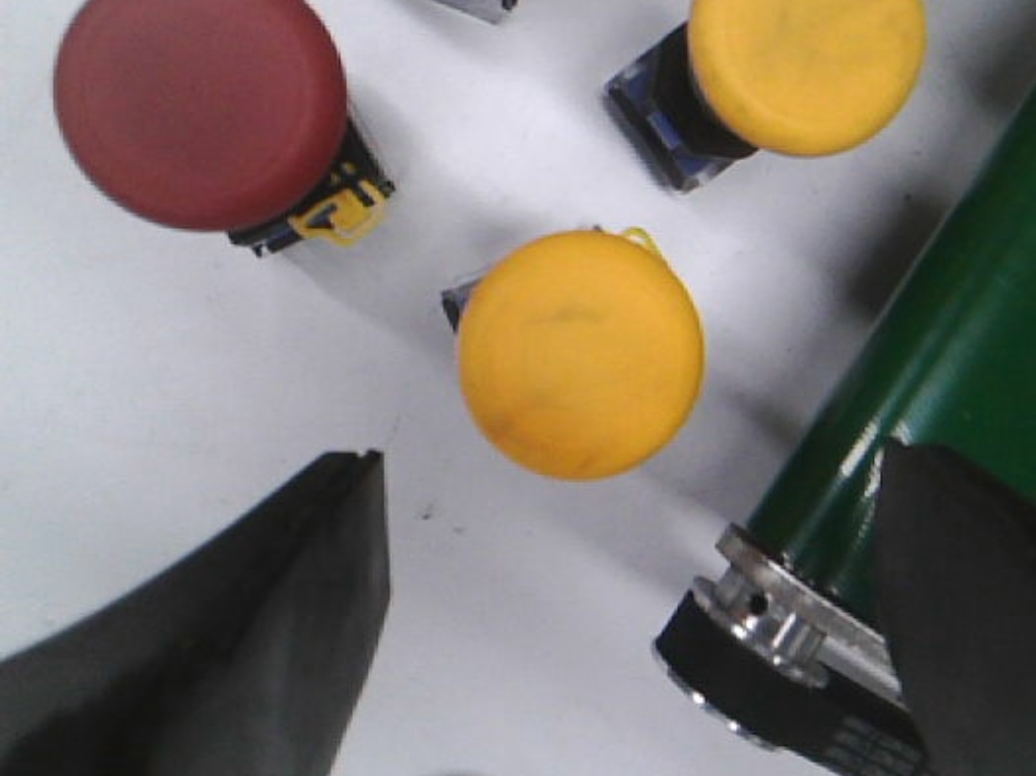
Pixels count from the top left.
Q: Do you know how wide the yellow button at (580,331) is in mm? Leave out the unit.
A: 37
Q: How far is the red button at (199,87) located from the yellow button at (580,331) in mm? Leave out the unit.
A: 63
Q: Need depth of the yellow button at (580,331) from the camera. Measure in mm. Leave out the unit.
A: 144
